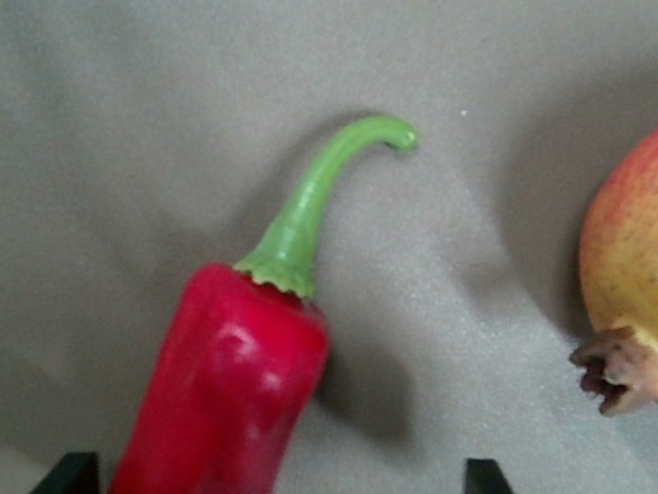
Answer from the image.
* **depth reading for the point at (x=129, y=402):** 156 mm
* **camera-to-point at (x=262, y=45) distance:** 147 mm
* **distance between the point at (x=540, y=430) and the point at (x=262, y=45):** 120 mm
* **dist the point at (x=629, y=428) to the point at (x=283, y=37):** 135 mm
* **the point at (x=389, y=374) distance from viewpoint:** 162 mm
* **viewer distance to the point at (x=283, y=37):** 147 mm
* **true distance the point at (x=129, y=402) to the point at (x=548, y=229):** 113 mm
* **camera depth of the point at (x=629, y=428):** 171 mm
